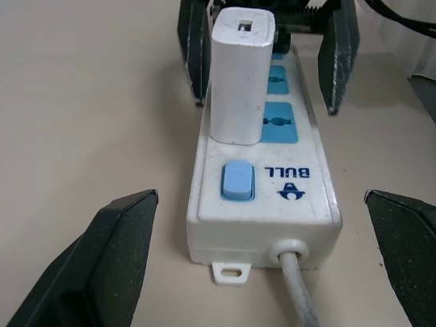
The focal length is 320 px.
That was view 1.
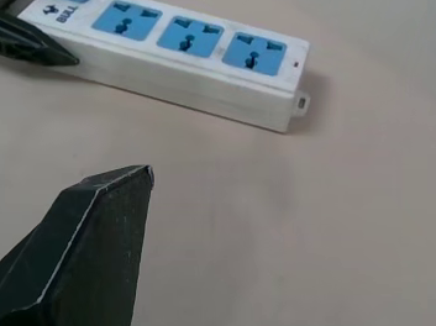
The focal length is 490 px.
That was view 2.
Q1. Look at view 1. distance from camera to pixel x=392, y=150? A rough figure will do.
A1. about 18 centimeters

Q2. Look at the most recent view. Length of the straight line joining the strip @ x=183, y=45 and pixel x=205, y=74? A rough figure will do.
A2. about 3 centimeters

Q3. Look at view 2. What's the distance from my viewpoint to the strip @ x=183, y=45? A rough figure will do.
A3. about 30 centimeters

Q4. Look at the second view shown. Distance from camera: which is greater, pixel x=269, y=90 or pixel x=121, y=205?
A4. pixel x=269, y=90

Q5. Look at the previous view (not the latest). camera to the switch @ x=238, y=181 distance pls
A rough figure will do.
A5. about 12 centimeters

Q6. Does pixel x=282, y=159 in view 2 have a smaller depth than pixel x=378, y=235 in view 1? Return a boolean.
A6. false

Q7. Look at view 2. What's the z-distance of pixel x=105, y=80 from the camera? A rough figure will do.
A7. about 31 centimeters

